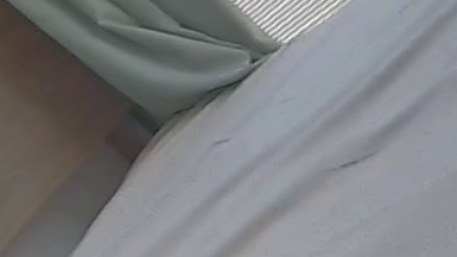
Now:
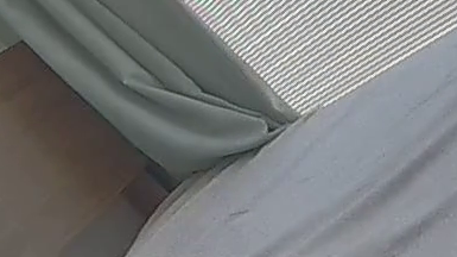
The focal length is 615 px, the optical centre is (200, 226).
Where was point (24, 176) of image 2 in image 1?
[3, 127]
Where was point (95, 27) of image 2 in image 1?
out of view
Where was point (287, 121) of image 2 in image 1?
[270, 51]
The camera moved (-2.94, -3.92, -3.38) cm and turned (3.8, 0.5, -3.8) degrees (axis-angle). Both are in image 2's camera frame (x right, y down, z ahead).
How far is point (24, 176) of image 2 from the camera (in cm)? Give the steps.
In image 1: (3, 127)
Lens distortion: too large to triangulate
Depth by eye: about 115.9 cm
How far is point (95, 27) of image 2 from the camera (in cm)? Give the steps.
In image 1: out of view, so can't triangulate
Depth by eye: about 114.6 cm
